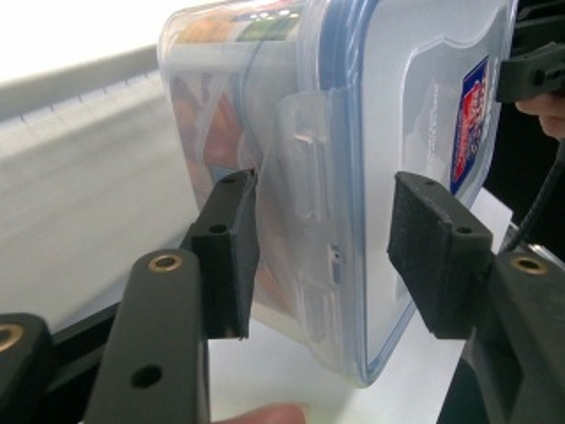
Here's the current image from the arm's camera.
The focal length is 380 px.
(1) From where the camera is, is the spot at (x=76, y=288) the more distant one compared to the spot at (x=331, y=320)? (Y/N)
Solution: Y
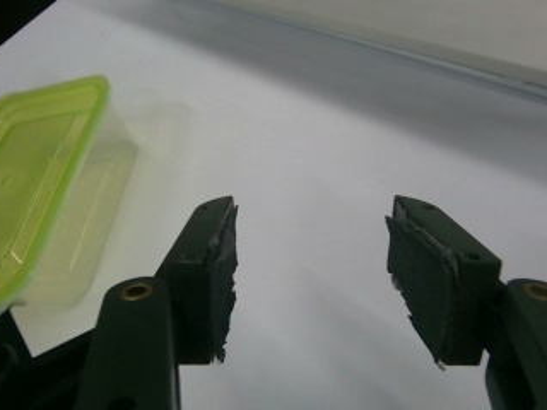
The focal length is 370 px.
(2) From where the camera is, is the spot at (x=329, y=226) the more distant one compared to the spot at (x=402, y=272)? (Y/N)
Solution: Y
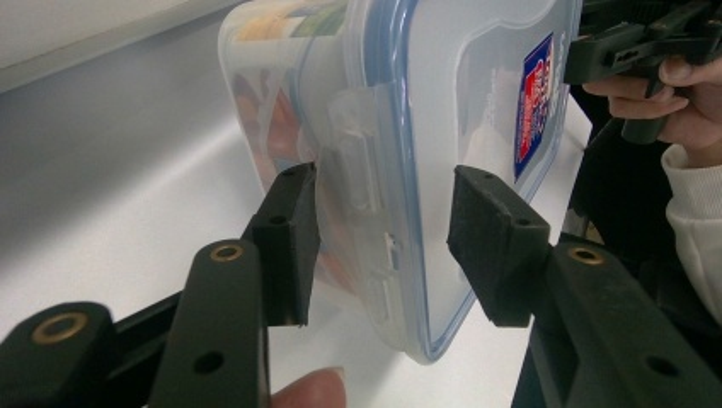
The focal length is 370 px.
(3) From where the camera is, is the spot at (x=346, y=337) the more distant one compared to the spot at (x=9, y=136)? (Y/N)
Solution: Y
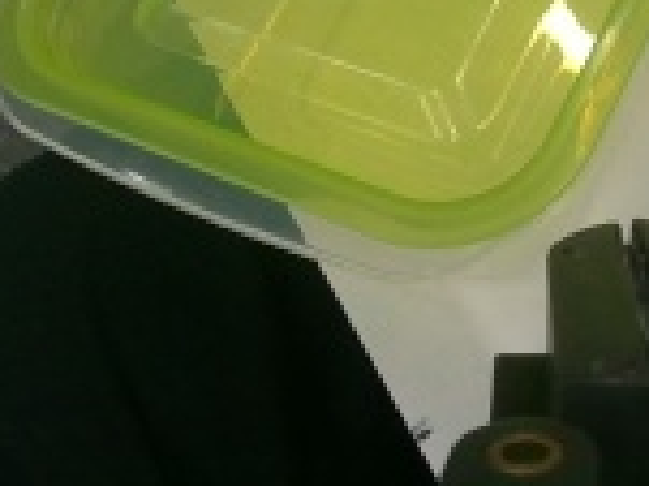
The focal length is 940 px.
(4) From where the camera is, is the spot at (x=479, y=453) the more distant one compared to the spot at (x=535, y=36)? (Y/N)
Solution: N
